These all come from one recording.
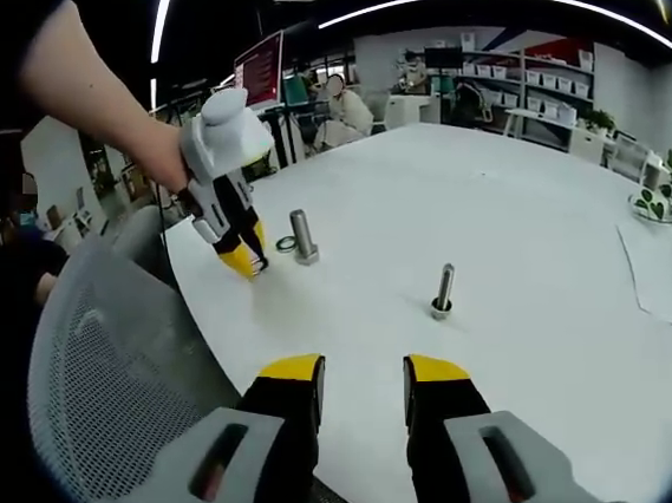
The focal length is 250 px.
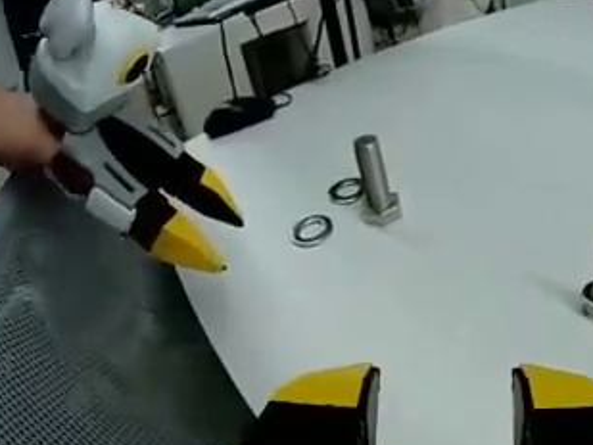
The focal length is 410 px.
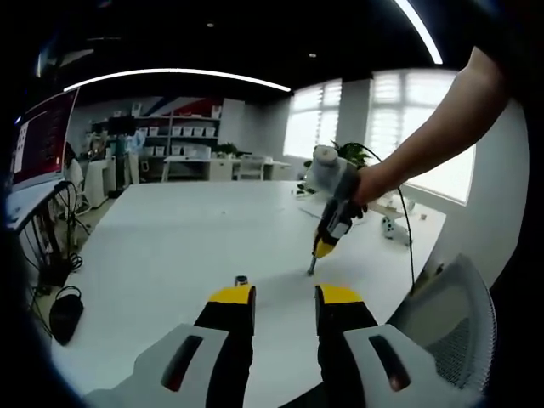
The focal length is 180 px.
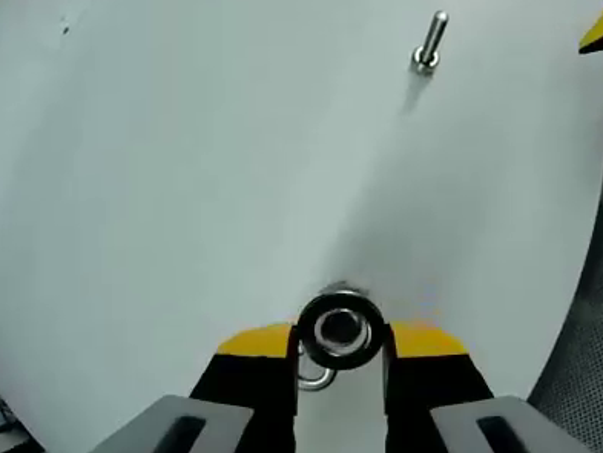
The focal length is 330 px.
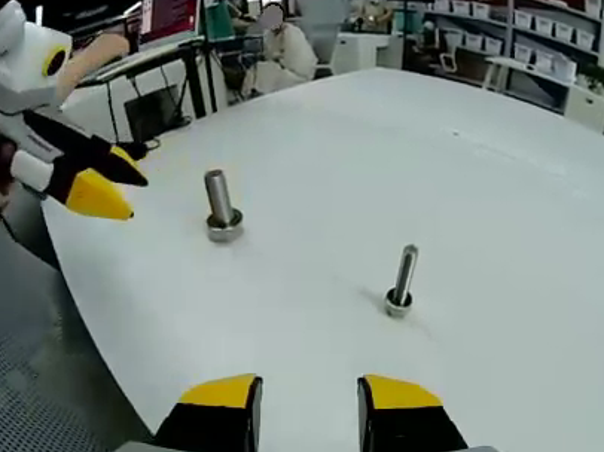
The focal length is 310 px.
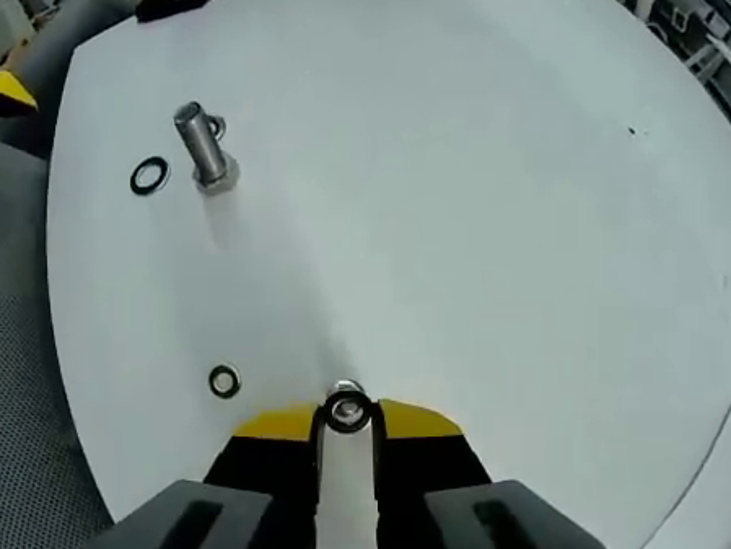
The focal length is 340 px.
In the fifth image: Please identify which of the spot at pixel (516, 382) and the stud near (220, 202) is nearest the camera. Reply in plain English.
It's the spot at pixel (516, 382).

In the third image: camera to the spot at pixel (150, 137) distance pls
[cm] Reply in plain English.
Somewhere near 380.6 cm.

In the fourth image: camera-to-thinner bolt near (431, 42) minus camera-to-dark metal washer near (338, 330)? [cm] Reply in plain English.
About 4.4 cm further away.

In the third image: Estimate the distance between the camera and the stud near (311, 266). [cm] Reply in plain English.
36.4 cm, roughly.

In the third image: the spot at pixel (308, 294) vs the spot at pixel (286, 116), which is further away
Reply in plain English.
The spot at pixel (286, 116) is the more distant one.

